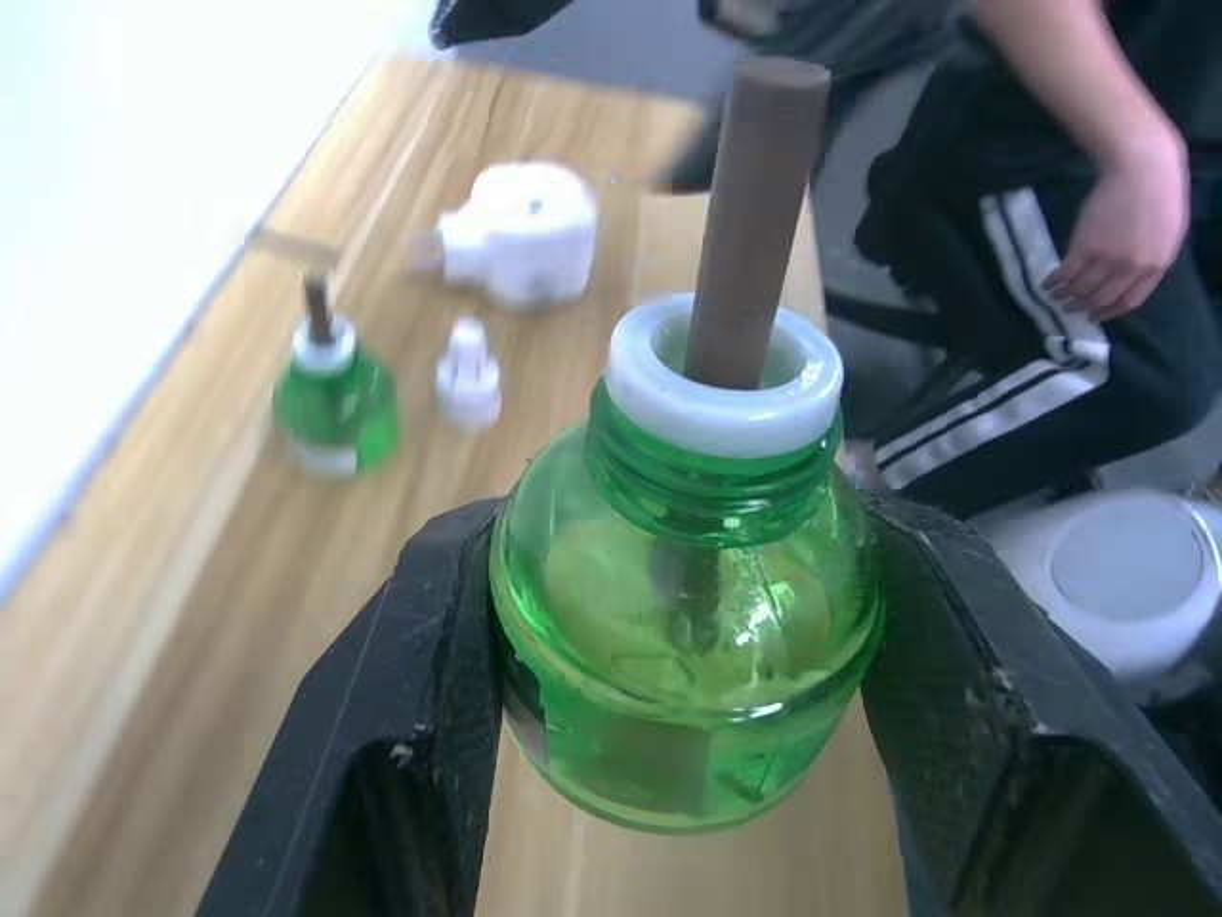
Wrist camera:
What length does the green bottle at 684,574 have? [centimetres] ~5.8 cm
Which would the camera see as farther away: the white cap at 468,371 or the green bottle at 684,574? the white cap
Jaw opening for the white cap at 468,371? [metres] ~0.024 m
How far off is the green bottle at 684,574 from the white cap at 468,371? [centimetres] ~23.6 cm
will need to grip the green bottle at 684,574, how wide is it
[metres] ~0.039 m
